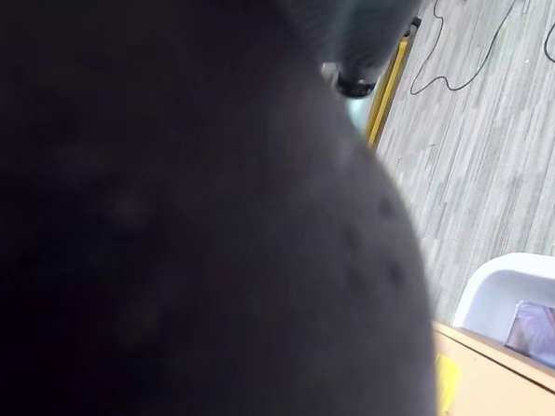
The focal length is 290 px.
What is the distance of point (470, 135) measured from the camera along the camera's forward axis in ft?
4.021

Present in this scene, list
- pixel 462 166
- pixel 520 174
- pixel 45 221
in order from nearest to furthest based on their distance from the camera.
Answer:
1. pixel 45 221
2. pixel 520 174
3. pixel 462 166

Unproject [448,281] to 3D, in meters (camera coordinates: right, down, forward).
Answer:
(0.597, 0.258, 1.043)

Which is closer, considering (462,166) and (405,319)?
(405,319)

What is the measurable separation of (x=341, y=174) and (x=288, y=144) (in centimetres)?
1.5

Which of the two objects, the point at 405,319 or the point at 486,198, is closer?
the point at 405,319

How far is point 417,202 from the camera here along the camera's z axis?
1.386m

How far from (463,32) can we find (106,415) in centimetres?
202.4

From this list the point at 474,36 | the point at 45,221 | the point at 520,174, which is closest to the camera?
the point at 45,221

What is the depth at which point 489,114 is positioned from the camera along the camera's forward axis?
3.850 ft

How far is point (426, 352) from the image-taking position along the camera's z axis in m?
0.069

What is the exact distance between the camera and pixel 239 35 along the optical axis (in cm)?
5.9

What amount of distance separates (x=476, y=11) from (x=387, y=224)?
1.982 meters

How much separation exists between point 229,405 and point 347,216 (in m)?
0.047

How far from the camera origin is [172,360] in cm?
5.4

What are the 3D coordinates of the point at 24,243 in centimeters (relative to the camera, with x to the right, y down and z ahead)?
(-4.3, 0.6, 4.7)

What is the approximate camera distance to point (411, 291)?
71 mm

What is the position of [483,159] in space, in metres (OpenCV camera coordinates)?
(0.747, -0.172, 1.109)

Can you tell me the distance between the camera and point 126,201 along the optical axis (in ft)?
0.172

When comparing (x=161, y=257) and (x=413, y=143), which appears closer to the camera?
(x=161, y=257)

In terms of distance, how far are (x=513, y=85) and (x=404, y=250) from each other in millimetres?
1391

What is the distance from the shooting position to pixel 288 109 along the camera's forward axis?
62mm

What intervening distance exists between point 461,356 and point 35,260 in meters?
0.365
